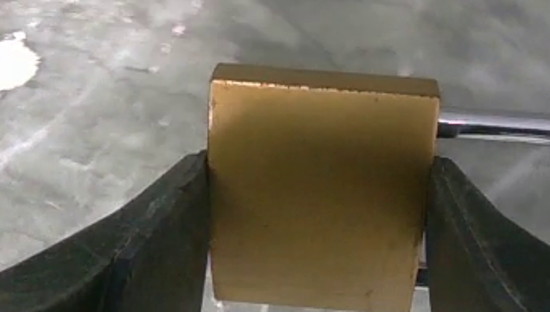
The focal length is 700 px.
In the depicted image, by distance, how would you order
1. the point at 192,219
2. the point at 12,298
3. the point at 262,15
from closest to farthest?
the point at 12,298
the point at 192,219
the point at 262,15

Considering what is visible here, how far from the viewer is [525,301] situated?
0.07 m

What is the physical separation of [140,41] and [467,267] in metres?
0.09

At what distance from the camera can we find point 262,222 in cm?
14.4

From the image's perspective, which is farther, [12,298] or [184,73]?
[184,73]

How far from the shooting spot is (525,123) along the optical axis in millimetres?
154

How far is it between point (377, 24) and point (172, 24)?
4.3cm

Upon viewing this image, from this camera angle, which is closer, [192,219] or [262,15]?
[192,219]

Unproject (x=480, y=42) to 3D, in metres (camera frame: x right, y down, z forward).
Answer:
(0.044, -0.024, 0.146)

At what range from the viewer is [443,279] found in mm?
108

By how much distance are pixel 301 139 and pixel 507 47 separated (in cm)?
5.1

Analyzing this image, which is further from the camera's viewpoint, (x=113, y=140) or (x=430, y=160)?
(x=113, y=140)

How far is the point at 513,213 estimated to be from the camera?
0.17 m

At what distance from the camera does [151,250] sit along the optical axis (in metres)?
0.10

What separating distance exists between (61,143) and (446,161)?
0.08m

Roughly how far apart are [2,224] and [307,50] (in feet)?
0.27

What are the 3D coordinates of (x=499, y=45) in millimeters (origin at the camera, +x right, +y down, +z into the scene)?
(49, -24, 146)

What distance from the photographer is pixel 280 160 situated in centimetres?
13.7

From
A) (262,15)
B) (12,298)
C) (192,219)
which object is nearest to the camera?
(12,298)

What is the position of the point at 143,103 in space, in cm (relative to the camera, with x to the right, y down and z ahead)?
(-2.8, -1.2, 15.5)

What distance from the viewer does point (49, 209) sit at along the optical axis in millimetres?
168

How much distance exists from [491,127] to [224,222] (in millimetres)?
63

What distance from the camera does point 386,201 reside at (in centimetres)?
13.9
